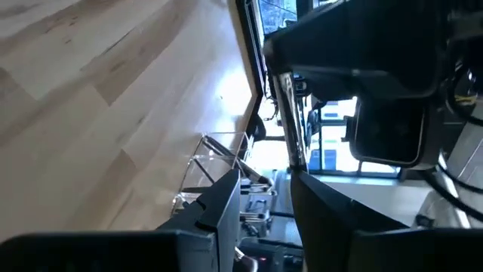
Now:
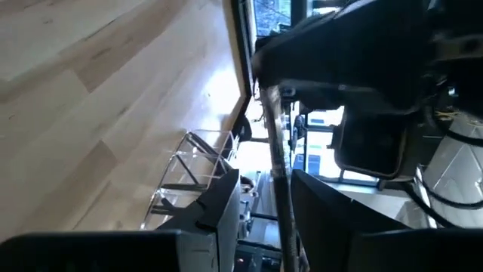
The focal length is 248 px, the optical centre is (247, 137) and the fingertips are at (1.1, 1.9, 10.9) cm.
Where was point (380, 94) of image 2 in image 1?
[395, 78]
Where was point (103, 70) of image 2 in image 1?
[120, 83]
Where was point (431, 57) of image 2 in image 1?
[448, 35]
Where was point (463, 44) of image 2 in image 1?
[480, 20]
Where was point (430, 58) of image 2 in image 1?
[447, 36]
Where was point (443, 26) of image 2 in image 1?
[456, 5]
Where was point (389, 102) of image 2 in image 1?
[405, 85]
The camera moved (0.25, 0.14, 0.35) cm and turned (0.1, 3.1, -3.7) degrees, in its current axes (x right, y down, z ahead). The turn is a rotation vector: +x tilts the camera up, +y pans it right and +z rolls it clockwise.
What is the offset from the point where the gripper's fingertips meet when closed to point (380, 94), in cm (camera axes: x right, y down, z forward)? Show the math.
In image 1: (395, 78)
Lens distortion: small
With the camera's turn undone = (395, 78) rotated by (-0.1, -3.1, 3.7) degrees = (381, 89)
Shift in y = 89 - 94 = -5 px, too small to triangulate
Depth by eye ~ 11.9 cm
Right of the camera = (x - centre x) * depth / focal length = (380 - 247) * 11.9 / 248 = 6.4 cm
Down from the camera = (y - centre y) * depth / focal length = (94 - 137) * 11.9 / 248 = -2.1 cm
Offset = (right, down, depth) - fingertips = (6.4, -2.1, 11.9) - (1.1, 1.9, 10.9) = (5.3, -4.0, 1.0) cm
Between the fingers? no
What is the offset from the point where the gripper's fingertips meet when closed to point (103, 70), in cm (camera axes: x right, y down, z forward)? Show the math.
In image 1: (120, 83)
Lens distortion: small
With the camera's turn undone = (120, 83) rotated by (-0.1, -3.1, 3.7) degrees = (107, 73)
Shift in x = 107 - 103 = 4 px, too small to triangulate
Depth by eye ~ 25.4 cm
Right of the camera ~ -14.9 cm
Down from the camera ~ -6.9 cm
Offset = (right, down, depth) - fingertips = (-14.9, -6.9, 25.4) - (1.1, 1.9, 10.9) = (-16.0, -8.8, 14.5) cm
Between the fingers? no
